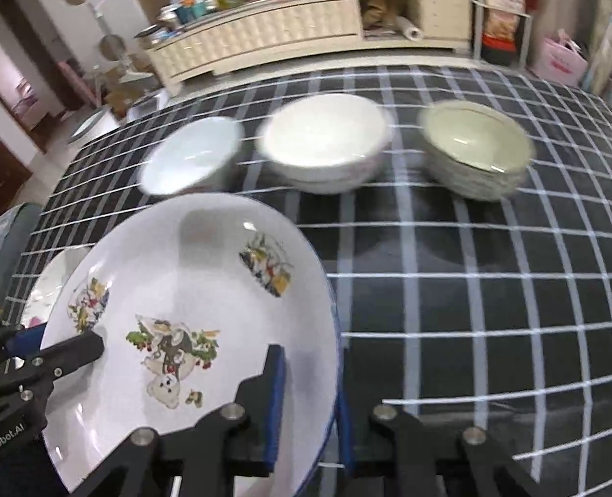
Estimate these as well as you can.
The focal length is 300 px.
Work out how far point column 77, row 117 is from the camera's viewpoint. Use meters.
~2.251 m
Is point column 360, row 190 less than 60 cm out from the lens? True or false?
True
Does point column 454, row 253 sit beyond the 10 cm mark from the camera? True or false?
True
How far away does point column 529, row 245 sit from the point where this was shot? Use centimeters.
~20.6 cm
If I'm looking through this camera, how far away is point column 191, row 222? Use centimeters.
~15.4 cm
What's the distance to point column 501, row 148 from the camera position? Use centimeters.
~23.2 cm
